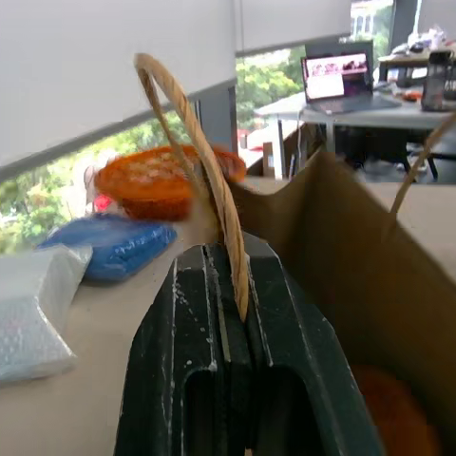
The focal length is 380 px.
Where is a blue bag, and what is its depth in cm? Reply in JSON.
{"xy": [124, 244], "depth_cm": 48.7}
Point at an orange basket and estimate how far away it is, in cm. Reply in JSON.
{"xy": [146, 180], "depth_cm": 73.1}
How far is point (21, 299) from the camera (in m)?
0.370
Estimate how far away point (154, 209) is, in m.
0.584
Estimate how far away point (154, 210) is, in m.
0.587
